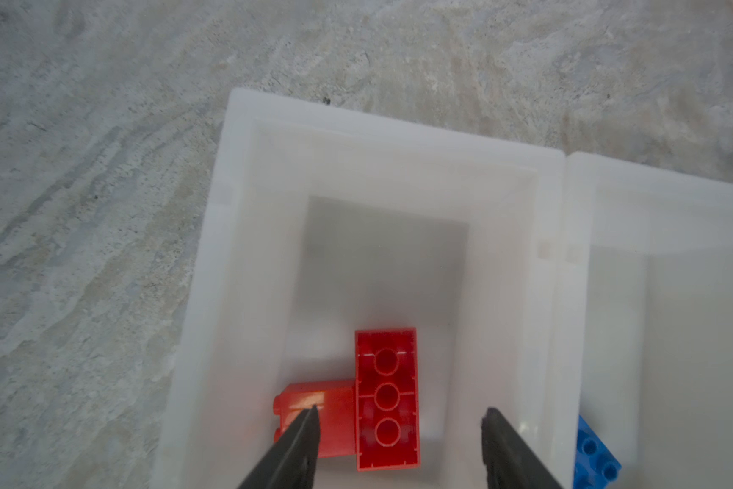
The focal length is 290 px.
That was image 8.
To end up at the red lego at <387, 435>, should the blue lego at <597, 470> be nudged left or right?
left
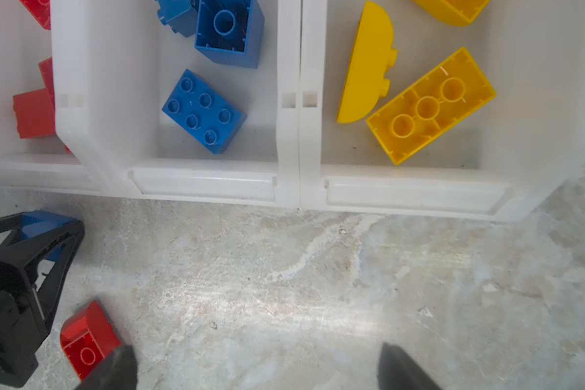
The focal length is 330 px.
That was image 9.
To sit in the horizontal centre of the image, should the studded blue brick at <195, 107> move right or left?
right
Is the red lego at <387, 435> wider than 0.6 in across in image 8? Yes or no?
yes
